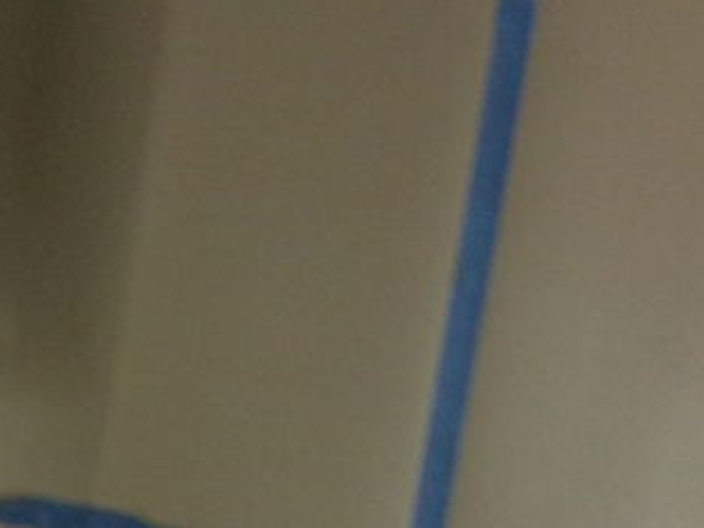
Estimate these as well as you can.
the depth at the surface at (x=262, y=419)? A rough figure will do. 29 cm
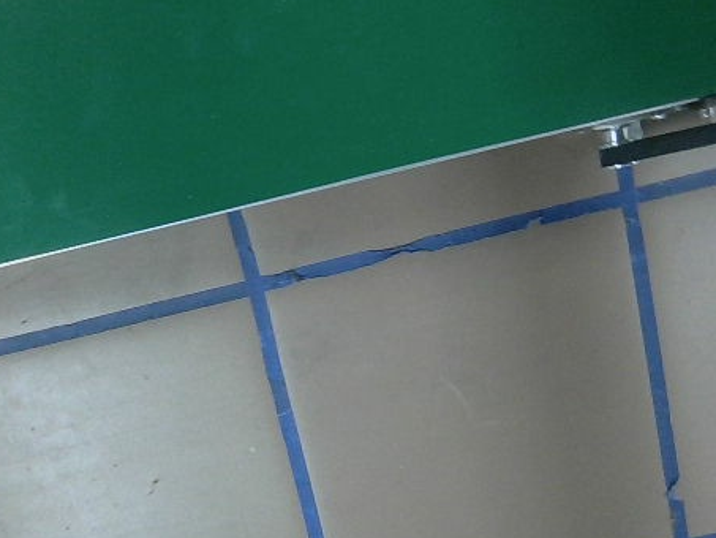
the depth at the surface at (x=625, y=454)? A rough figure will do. 49 cm
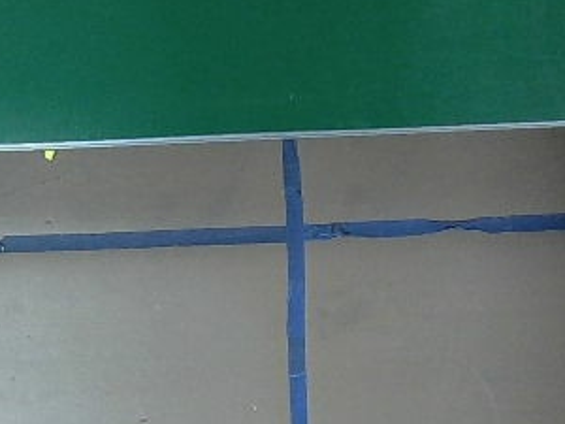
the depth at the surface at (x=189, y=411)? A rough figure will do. 52 cm
